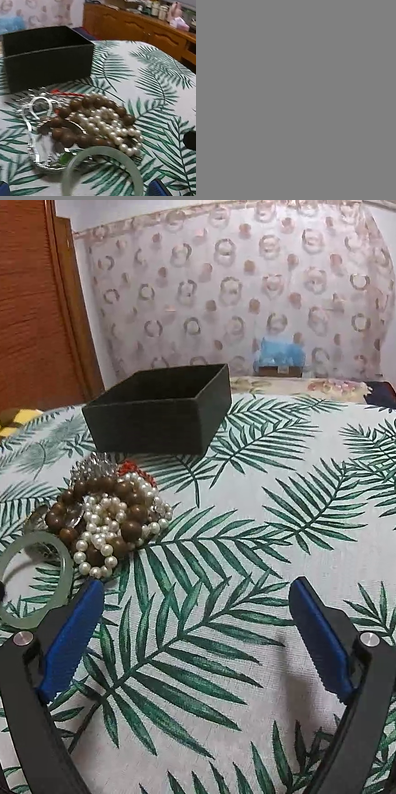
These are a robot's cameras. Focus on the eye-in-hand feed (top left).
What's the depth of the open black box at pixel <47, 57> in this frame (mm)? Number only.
217
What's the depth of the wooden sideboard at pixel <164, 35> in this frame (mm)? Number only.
1314
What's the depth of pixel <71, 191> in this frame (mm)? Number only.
127
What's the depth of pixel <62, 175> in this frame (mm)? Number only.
139
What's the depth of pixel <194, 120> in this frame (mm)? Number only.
234
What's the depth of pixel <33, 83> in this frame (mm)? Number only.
229
